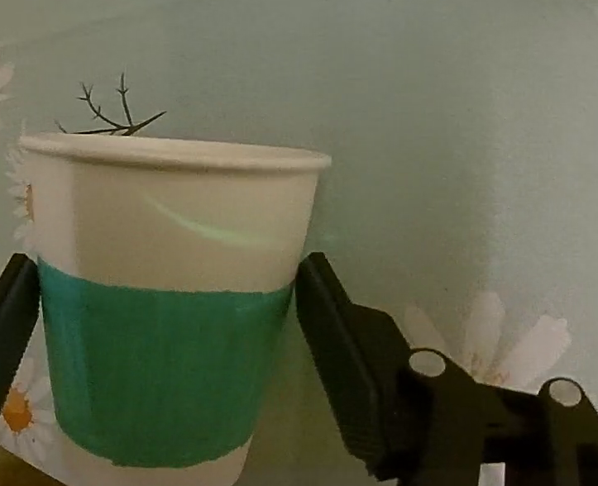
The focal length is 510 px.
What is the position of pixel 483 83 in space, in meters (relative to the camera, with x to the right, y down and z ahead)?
(0.052, -0.039, 0.127)

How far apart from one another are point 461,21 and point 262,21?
0.206 feet

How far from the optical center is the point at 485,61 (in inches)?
4.96

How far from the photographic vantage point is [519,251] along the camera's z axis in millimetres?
126

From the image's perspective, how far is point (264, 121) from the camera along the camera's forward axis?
150 mm

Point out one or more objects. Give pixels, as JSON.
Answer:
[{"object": "teal band", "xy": [165, 319]}]

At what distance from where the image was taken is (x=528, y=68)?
0.399ft

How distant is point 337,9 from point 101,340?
11.2cm

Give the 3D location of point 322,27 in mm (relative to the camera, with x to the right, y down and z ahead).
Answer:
(9, -63, 142)

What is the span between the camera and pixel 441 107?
0.132 m

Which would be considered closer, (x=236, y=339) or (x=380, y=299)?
(x=236, y=339)

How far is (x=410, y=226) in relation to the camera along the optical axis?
0.136 metres

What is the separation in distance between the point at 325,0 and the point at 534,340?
0.376ft

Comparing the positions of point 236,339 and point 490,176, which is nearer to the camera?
point 236,339

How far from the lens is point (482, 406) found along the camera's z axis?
80 millimetres

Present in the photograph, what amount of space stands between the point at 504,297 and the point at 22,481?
1.269 ft

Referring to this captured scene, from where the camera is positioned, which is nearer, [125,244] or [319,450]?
[125,244]

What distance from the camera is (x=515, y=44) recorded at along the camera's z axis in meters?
0.122
